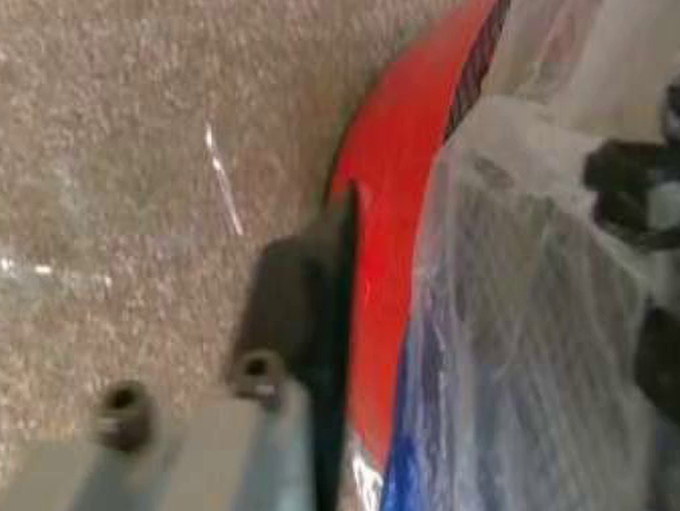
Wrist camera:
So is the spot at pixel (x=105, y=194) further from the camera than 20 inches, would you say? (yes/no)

no

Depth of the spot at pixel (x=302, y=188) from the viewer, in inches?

about 12.1 inches

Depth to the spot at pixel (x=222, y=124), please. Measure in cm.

about 29.5 centimetres

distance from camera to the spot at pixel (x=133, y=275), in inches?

about 11.4 inches

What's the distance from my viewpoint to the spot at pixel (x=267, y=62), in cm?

about 29.9 centimetres

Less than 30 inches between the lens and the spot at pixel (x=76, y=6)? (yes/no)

yes

